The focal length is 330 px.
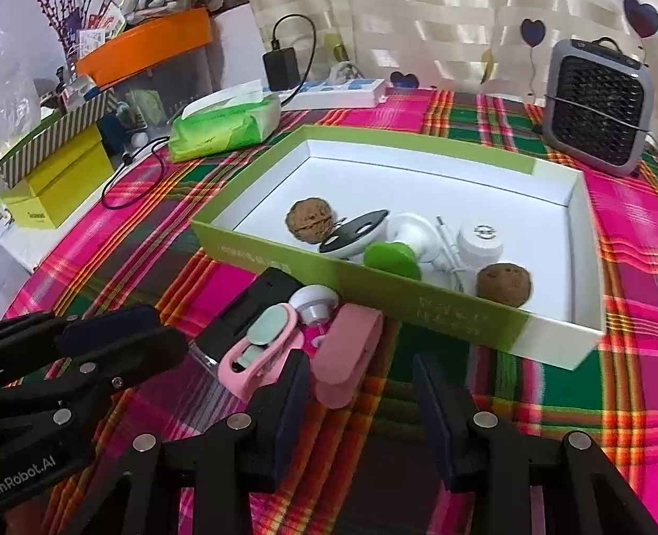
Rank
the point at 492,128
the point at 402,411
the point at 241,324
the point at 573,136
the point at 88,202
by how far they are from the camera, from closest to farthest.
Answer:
the point at 402,411
the point at 241,324
the point at 573,136
the point at 492,128
the point at 88,202

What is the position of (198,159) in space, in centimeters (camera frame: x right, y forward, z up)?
(-16.2, 36.2, 13.2)

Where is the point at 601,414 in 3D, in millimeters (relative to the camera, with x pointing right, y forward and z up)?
(129, 102, -70)

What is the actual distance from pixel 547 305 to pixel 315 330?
0.423ft

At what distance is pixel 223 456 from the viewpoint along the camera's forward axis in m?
0.065

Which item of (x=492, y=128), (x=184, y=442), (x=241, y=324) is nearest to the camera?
(x=184, y=442)

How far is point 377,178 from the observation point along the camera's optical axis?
0.259 metres

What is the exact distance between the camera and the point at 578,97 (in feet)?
0.708

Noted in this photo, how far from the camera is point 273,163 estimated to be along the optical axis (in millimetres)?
261

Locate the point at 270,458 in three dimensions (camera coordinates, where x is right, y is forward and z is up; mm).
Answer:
(-15, 69, -47)

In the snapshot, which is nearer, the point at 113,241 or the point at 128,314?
the point at 128,314

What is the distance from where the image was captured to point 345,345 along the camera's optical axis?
0.140 m

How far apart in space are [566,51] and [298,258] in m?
0.321

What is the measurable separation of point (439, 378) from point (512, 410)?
0.060m

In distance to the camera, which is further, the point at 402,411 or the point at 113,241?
the point at 113,241

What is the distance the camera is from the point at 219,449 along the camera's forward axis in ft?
0.221

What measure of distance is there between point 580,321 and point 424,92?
1.415ft

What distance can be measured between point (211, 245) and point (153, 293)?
0.059 meters

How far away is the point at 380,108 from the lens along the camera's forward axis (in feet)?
1.294

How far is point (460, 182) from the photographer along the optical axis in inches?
9.40

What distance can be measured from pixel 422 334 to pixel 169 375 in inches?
5.56

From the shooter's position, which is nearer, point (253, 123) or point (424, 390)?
point (424, 390)

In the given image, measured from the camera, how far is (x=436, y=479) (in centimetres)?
10.7
